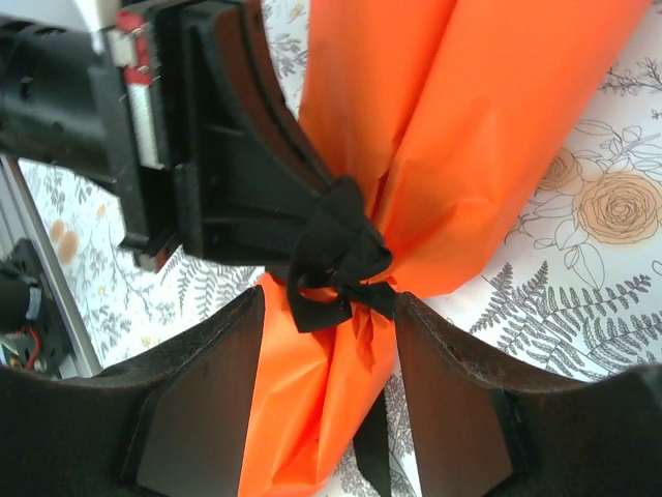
Would a 20 mm advance of the TCP along its approach vector fall short of the black ribbon @ (x=336, y=259)?
A) No B) Yes
B)
Find the left/right offset of the black ribbon @ (x=336, y=259) relative to the tips of the gripper. Give it in mm.
3 mm to the right
